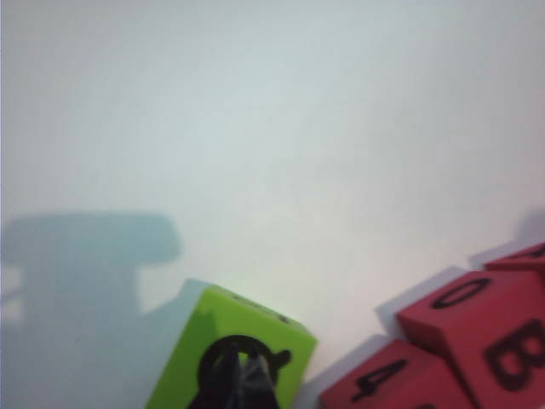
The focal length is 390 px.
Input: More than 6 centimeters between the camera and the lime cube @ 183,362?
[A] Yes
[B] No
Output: [A]
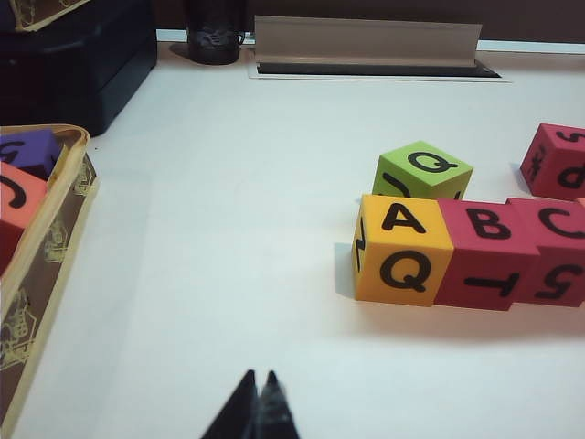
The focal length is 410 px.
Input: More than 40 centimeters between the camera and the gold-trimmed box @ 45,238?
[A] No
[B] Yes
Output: [A]
